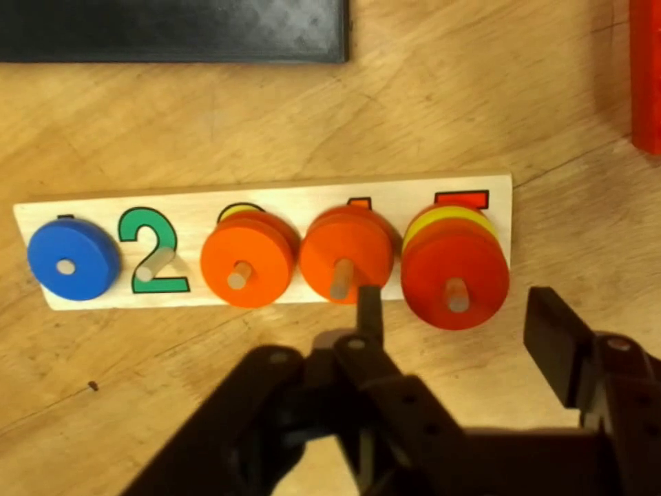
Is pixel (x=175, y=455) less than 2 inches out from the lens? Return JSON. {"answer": false}
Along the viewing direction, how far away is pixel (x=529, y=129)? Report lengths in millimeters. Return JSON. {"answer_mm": 191}
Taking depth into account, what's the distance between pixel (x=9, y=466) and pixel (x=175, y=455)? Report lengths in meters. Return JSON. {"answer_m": 0.286}
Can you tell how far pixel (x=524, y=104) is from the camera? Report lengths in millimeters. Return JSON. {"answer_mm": 188}
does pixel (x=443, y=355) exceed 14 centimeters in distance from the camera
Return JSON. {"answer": true}
